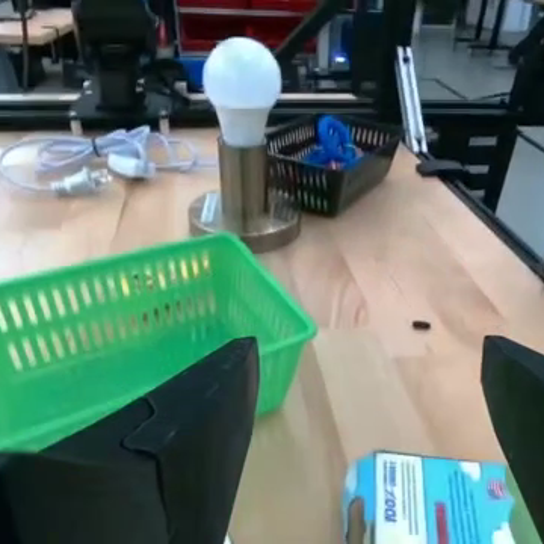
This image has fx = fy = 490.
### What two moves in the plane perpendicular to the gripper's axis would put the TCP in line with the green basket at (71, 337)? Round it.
You'd move 16 cm to the left and 7 cm down.

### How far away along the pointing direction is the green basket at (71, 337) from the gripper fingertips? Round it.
About 15 cm along the axis.

